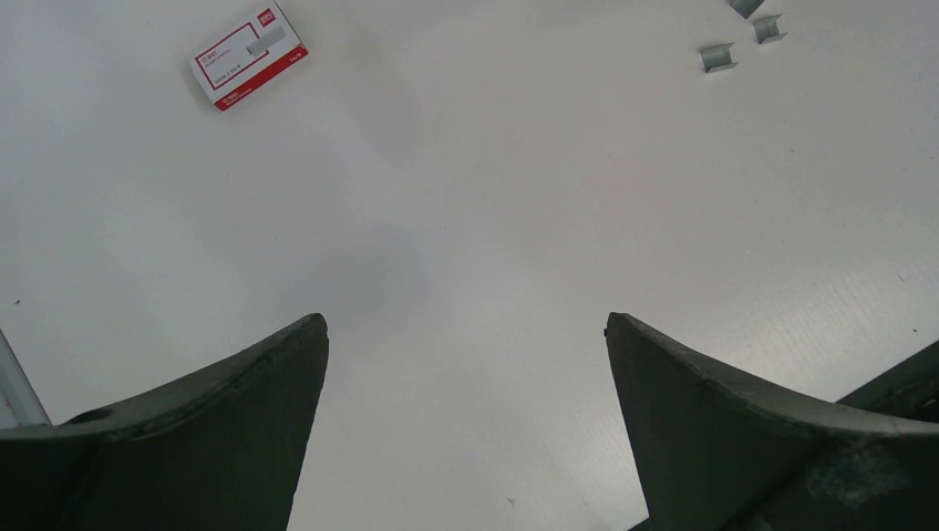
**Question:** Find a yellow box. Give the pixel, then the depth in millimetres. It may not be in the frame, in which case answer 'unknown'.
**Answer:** unknown

